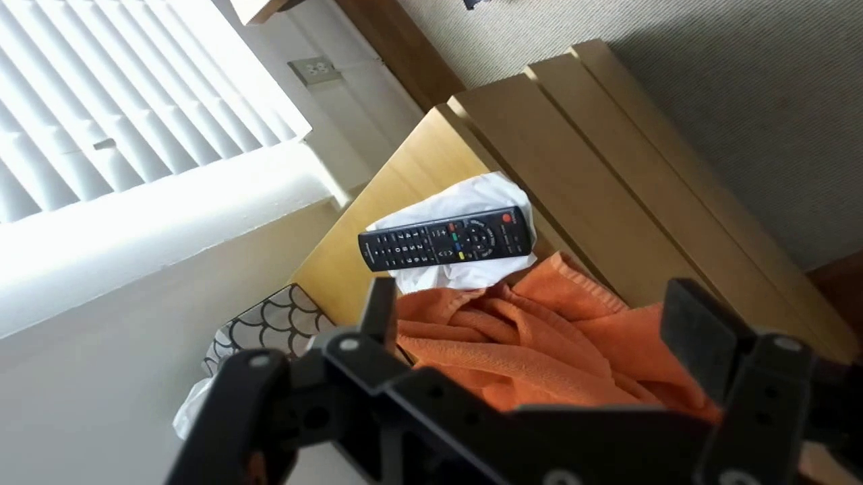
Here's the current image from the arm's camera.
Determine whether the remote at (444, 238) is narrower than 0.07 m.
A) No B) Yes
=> B
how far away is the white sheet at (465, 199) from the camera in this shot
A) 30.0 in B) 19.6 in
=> B
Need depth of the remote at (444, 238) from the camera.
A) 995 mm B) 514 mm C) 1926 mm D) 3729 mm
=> B
